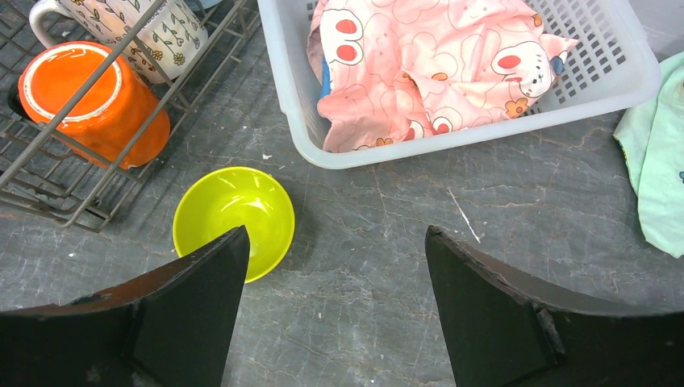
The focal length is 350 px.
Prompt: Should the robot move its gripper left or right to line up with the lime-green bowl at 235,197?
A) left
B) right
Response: A

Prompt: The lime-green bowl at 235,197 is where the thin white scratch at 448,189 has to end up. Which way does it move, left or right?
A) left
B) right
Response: A

